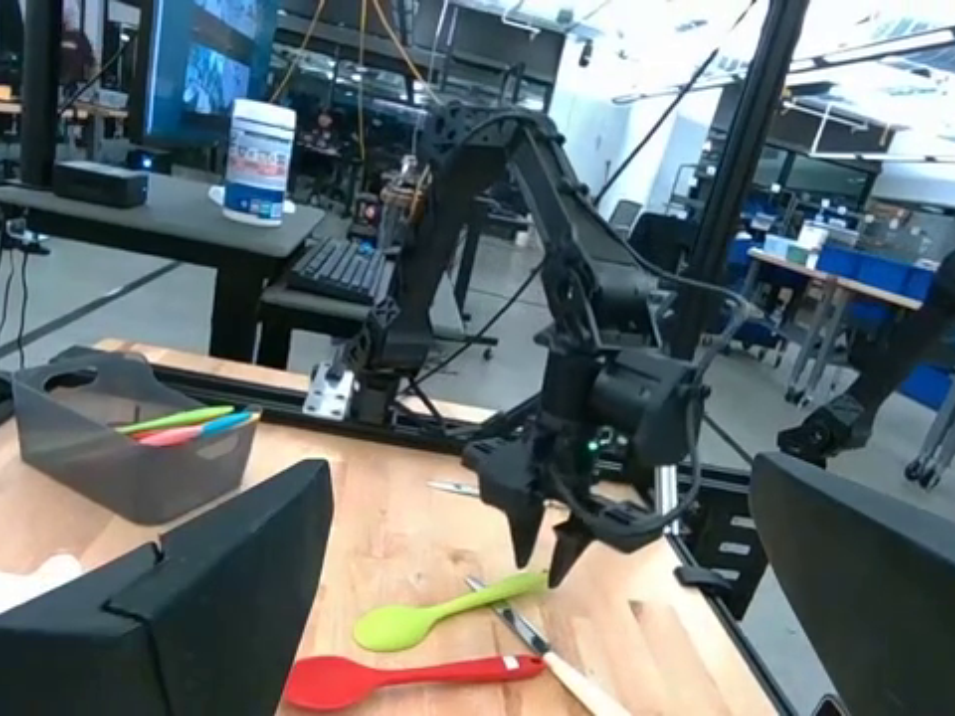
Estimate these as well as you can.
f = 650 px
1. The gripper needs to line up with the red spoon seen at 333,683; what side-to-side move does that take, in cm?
The left/right gap between the gripper fingers and the red spoon seen at 333,683 measures 10.6 centimeters left.
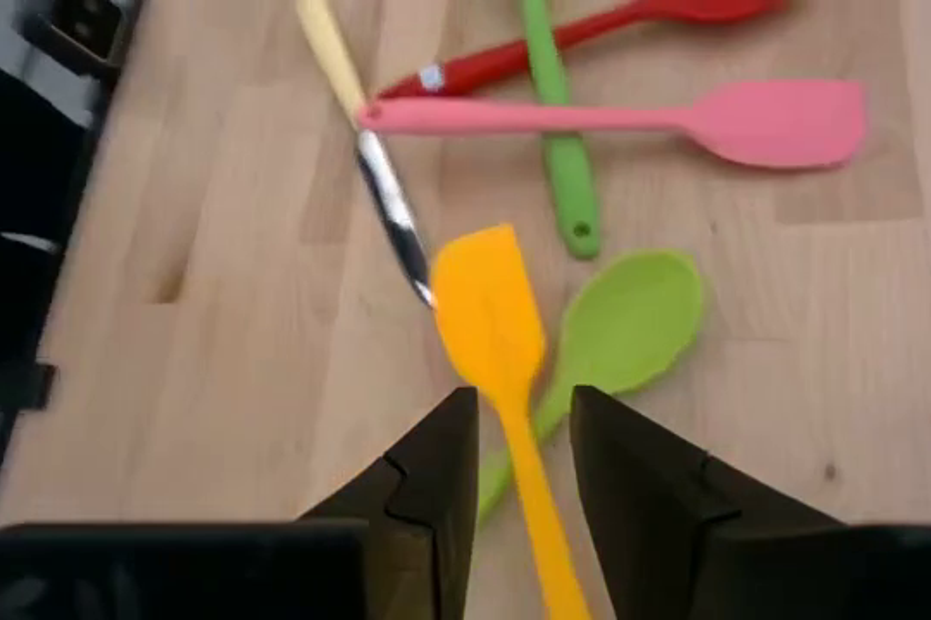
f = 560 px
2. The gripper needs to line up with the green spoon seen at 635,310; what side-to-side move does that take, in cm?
The left/right gap between the gripper fingers and the green spoon seen at 635,310 measures 5.3 centimeters right.
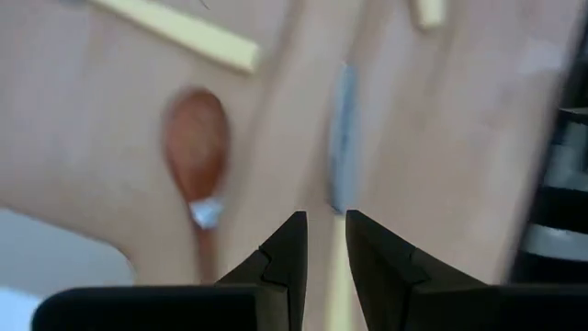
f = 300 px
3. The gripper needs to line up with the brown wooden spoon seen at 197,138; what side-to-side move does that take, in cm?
The left/right gap between the gripper fingers and the brown wooden spoon seen at 197,138 measures 7.1 centimeters left.
